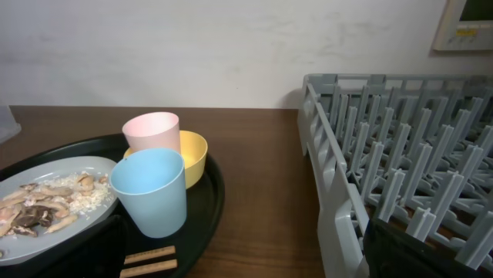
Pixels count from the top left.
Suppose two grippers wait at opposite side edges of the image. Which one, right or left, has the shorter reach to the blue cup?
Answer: left
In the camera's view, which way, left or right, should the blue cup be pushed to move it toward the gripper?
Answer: right
